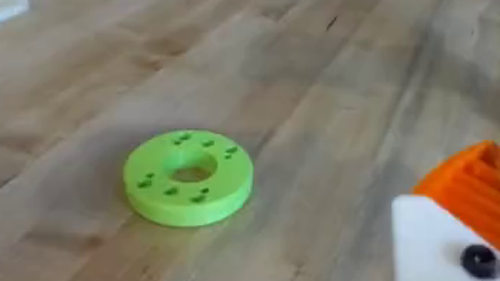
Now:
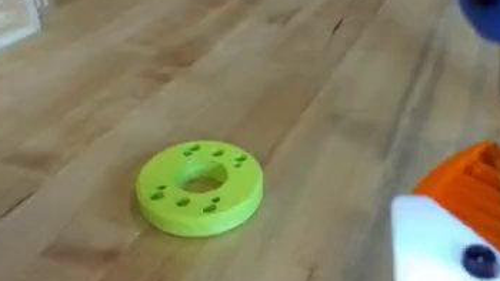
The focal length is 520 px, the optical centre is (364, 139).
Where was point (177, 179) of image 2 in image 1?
[166, 167]
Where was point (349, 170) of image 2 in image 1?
[339, 167]
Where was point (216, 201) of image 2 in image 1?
[205, 192]
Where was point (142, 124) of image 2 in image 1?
[131, 111]
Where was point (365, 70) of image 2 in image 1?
[358, 68]
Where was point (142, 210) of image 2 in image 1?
[128, 197]
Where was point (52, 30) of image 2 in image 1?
[41, 11]
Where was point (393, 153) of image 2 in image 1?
[384, 152]
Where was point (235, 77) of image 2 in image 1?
[227, 68]
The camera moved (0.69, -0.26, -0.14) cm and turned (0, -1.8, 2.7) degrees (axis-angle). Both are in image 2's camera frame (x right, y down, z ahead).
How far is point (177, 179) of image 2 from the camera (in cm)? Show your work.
Match in image 1: (166, 167)
Lens distortion: small
Without the rotation = (166, 167) rotated by (0, 1.8, -2.7) degrees = (186, 175)
Shift in x = 186 − 177 = 9 px, too small to triangulate
Estimated depth ≈ 38.6 cm
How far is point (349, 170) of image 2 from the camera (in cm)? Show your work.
Match in image 1: (339, 167)
Lens distortion: small
Without the rotation = (339, 167) rotated by (0, 1.8, -2.7) degrees = (357, 168)
Shift in x = 357 − 349 = 8 px, too small to triangulate
Estimated depth ≈ 44.3 cm
